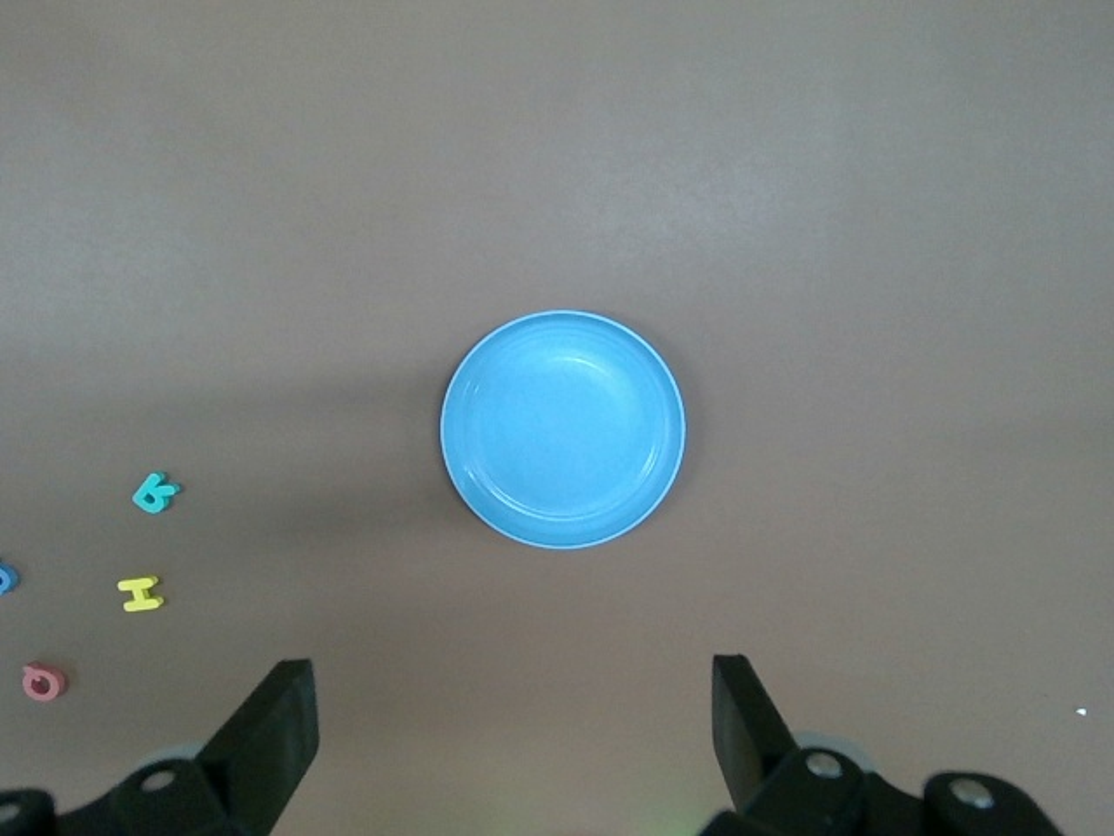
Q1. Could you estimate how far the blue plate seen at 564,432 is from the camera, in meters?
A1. 0.562 meters.

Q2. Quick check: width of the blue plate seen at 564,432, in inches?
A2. 7.7 inches.

